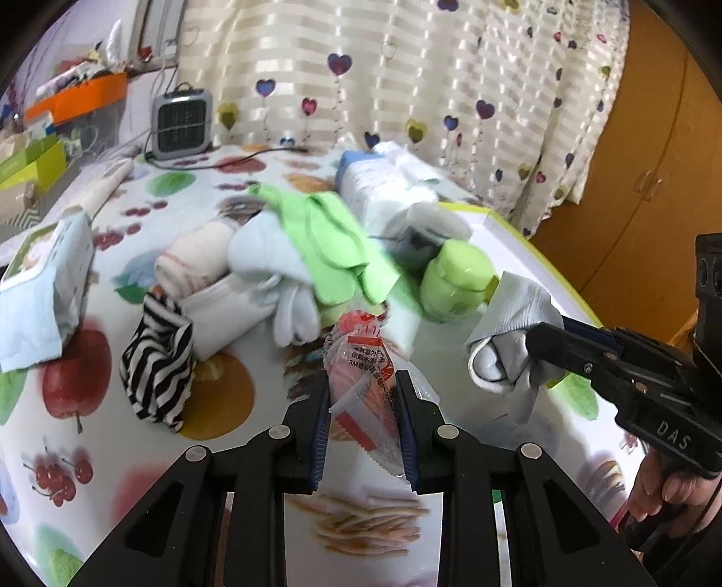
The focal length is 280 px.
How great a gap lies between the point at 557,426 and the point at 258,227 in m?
0.29

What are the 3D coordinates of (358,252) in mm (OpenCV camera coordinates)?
(-1, -33, 166)

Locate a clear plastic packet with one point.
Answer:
(361,361)

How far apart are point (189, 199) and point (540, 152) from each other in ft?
3.61

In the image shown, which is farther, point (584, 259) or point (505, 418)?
point (584, 259)

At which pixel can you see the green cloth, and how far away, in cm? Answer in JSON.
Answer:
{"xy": [334, 253], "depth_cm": 15.5}

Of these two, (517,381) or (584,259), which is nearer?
(517,381)

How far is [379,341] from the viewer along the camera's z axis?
0.12m

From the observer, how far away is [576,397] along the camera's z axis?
0.718 ft

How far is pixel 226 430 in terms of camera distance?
140 millimetres

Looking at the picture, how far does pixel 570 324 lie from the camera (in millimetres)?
130

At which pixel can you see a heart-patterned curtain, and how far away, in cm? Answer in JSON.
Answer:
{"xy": [406, 90], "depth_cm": 55.7}

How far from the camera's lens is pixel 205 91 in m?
0.33

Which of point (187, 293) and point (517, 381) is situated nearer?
point (517, 381)

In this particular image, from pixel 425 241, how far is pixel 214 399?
21.8 cm

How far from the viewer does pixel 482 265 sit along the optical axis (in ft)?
0.72

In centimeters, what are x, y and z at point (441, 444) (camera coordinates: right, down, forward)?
(2.4, 4.0, 7.2)

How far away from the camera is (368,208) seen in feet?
0.92

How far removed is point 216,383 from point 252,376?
0.080ft

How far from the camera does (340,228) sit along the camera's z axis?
6.40 inches
